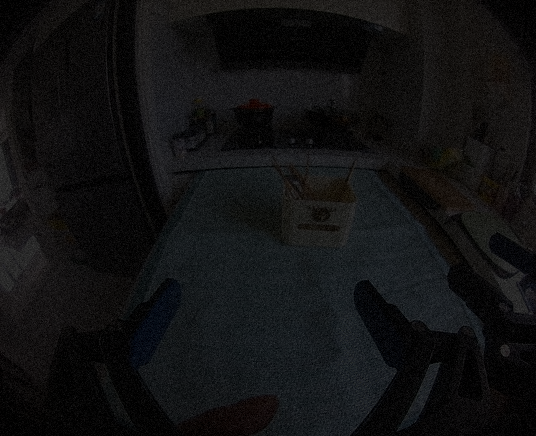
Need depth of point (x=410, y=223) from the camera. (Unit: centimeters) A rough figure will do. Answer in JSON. {"estimate_cm": 53}
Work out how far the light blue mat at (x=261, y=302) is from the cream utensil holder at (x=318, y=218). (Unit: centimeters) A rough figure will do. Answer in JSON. {"estimate_cm": 21}
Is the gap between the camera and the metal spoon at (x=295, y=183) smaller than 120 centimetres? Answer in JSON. {"estimate": true}
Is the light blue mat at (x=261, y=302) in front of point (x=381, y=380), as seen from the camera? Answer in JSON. {"estimate": false}
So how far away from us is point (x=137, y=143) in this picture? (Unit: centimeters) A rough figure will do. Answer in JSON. {"estimate_cm": 71}
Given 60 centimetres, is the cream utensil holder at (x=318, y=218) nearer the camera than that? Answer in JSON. {"estimate": true}
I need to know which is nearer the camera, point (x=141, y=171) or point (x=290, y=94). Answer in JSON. {"estimate": "point (x=141, y=171)"}
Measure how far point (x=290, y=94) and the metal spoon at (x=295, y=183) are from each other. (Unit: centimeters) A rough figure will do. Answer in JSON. {"estimate_cm": 99}
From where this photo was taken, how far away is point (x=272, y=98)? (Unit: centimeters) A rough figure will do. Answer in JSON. {"estimate_cm": 117}
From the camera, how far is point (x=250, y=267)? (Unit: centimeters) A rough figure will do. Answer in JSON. {"estimate_cm": 44}
